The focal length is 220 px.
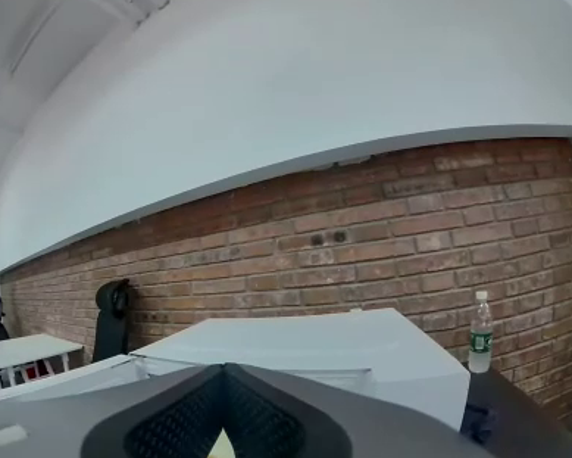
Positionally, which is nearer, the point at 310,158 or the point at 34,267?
the point at 310,158

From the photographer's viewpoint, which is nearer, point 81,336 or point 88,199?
point 88,199

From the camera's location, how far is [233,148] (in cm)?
69.2

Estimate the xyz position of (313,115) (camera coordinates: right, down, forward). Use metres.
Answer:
(0.092, -0.334, 0.651)

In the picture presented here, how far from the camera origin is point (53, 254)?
3.598ft

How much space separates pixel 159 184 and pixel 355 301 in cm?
79.3

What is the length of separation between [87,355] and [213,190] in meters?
1.359

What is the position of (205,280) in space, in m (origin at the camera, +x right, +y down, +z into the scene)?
(-0.306, 0.196, 0.795)

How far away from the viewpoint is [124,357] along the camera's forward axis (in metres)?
0.252

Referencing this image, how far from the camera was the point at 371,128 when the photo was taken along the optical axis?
610 millimetres

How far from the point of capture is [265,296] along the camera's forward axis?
740mm

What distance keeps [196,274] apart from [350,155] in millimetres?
686

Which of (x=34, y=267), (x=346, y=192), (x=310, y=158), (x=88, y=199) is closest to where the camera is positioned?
(x=310, y=158)

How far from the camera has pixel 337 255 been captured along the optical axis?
0.716m

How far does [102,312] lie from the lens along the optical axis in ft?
2.666

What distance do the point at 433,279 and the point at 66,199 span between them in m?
1.771

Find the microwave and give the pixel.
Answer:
(316,348)

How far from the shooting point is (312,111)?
65.3cm
